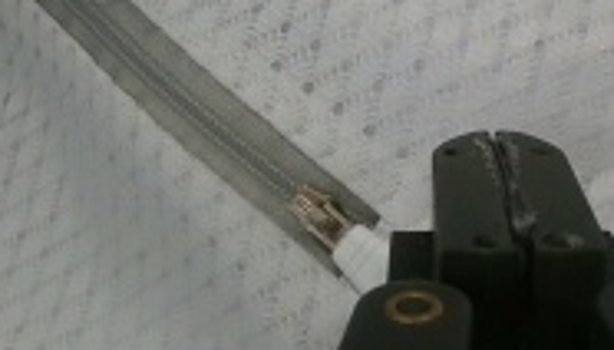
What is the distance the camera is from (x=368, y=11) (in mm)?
155

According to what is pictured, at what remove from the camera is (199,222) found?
5.97 inches

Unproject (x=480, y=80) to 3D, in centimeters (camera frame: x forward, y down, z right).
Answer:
(12.7, -1.7, 3.1)

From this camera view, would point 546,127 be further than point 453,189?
Yes

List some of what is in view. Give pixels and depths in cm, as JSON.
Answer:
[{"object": "zipper", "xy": [150, 74], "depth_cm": 17.0}]

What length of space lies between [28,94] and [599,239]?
0.512 ft

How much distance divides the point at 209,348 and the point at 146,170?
0.153 ft

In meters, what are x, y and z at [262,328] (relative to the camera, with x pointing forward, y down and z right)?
(0.127, 0.026, -0.007)

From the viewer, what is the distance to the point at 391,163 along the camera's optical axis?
0.411 ft

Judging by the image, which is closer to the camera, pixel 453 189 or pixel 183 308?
pixel 453 189

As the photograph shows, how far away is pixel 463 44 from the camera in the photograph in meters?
0.135

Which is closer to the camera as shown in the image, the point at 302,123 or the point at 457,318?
the point at 457,318

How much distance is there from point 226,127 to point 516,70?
63 millimetres

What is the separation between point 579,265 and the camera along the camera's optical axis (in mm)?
69

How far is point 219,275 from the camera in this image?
5.77 inches

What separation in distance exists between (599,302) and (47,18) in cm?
16.4

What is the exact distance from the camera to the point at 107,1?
7.30 inches

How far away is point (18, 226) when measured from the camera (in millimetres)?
177
